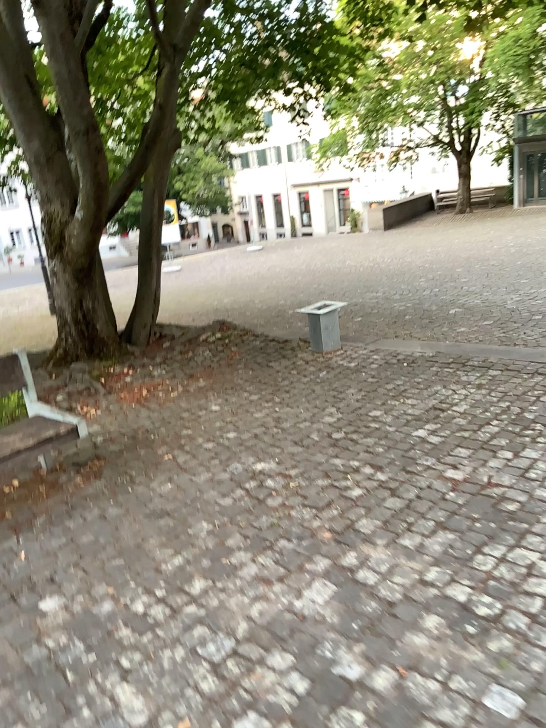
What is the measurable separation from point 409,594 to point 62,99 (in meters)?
4.03

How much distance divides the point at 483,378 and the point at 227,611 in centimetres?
277

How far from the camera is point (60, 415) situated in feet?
10.5

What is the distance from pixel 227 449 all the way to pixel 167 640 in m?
1.61

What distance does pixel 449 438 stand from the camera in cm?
338

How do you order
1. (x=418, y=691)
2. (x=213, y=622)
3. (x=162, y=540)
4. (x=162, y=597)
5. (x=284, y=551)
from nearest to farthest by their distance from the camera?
(x=418, y=691) → (x=213, y=622) → (x=162, y=597) → (x=284, y=551) → (x=162, y=540)

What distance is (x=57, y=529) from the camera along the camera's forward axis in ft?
9.66

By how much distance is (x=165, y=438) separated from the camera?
393 centimetres

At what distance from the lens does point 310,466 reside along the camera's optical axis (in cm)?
327

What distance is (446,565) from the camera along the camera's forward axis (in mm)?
2283

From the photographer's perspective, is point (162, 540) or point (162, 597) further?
point (162, 540)

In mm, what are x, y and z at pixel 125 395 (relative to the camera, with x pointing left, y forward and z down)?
(1207, 4910, 271)

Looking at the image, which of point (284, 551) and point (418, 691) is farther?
point (284, 551)

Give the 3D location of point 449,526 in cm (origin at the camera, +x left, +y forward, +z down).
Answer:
(-73, 253, 69)

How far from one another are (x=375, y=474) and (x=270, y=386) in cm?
175

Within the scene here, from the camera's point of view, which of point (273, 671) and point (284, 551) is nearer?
point (273, 671)

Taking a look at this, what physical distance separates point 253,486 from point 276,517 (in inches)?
14.4

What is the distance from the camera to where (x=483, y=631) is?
6.41ft

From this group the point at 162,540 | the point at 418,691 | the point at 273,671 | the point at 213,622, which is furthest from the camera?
the point at 162,540

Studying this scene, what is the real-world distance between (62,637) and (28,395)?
167cm

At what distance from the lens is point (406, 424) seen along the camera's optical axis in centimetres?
366

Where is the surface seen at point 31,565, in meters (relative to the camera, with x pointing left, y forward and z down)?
(1.06, 2.65, 0.89)

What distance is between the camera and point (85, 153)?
4.47 m
